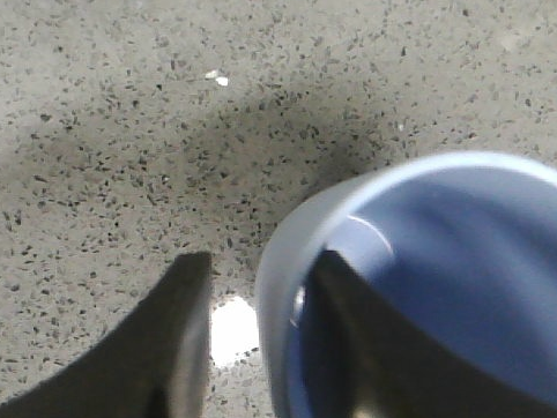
> Estimate the camera's range to the spot at pixel (547, 186). Use centimetres. Don't use digits.
thirteen centimetres
> which is nearer, the spot at pixel (21, 271) or the spot at pixel (363, 403)
the spot at pixel (363, 403)
> Depth to the spot at pixel (164, 184), please. Use centimetres. Don't use digits.
twenty centimetres
